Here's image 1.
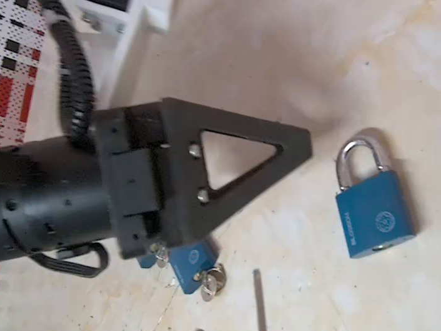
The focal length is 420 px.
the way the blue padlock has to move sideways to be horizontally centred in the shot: left.
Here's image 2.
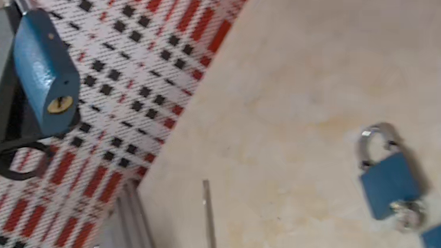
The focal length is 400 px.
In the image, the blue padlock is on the right.
